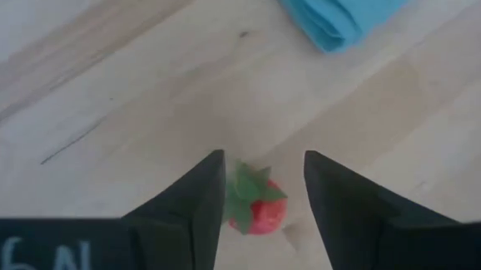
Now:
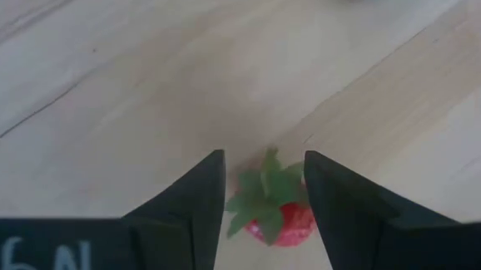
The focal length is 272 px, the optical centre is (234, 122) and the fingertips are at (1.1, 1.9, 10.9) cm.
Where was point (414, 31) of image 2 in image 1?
[364, 79]
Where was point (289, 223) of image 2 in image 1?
[258, 213]
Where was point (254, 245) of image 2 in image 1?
[231, 234]
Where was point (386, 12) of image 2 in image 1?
[340, 64]
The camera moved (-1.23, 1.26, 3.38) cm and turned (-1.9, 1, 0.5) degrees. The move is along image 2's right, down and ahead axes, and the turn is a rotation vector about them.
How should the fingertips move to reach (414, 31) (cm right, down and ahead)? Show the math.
Same point in image 1: (364, 79)
Lens distortion: small
Without the rotation = (364, 79) rotated by (1.9, -1, -0.5) degrees = (359, 69)
Shift in x = 359 − 414 = -55 px
Pixels from centre = 359 − 234 = 125 px
Depth = (focal length × move right − pixels from centre × move ahead) ÷ shift = (272 × (-1.23) − 125 × 3.38) ÷ (-55) = (-334.56 − 422.5) ÷ (-55) = -757.06 ÷ (-55) = 13.8 cm
Right of the camera ≈ 9.3 cm
Down from the camera ≈ -4.7 cm
From the fingertips = (right, down, depth) − fingertips = (9.3, -4.7, 13.8) − (1.1, 1.9, 10.9) = (8.2, -6.6, 2.9) cm
Is that point where the fingertips would close? no
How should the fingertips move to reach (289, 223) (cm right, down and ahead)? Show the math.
Same point in image 1: (258, 213)
Lens distortion: small
Without the rotation = (258, 213) rotated by (1.9, -1, -0.5) degrees = (254, 203)
Shift in x = 254 − 289 = -35 px
Pixels from centre = 254 − 234 = 20 px
Depth = (focal length × move right − pixels from centre × move ahead) ÷ shift = (272 × (-1.23) − 20 × 3.38) ÷ (-35) = (-334.56 − 67.6) ÷ (-35) = -402.16 ÷ (-35) = 11.5 cm
Right of the camera = (x − centre x) × depth ÷ focal length = (289 − 234) × 11.5 ÷ 272 = 2.3 cm
Down from the camera = (y − centre y) × depth ÷ focal length = (223 − 122) × 11.5 ÷ 272 = 4.3 cm
From the fingertips = (right, down, depth) − fingertips = (2.3, 4.3, 11.5) − (1.1, 1.9, 10.9) = (1.2, 2.4, 0.6) cm
Is that point where the fingertips would close? no
